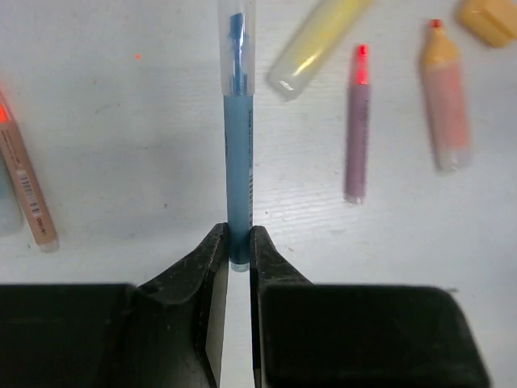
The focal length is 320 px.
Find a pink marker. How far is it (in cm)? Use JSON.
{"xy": [359, 90], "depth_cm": 20.9}
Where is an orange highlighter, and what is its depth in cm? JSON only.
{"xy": [442, 64], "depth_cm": 20.9}
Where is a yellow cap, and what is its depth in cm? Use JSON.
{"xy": [490, 18], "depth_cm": 20.4}
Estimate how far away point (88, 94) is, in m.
0.19
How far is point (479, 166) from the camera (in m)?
0.24
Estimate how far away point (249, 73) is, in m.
0.12
